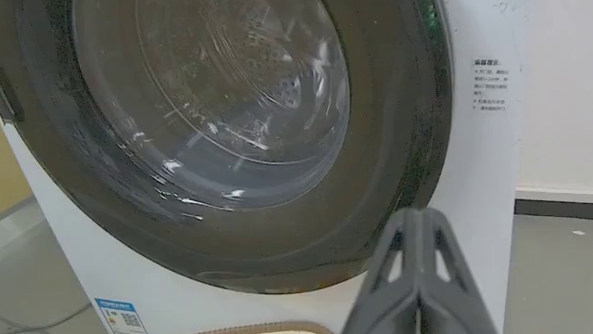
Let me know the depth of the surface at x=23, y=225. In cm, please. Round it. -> Depth: 132 cm.
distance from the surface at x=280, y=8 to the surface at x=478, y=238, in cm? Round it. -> Roughly 31 cm in a straight line.
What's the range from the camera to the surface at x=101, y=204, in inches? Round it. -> Its depth is about 23 in.
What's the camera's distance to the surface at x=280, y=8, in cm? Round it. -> Somewhere near 47 cm.
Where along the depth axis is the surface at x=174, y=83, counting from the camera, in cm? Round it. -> The depth is 57 cm.
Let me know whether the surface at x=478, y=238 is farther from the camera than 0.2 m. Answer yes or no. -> Yes
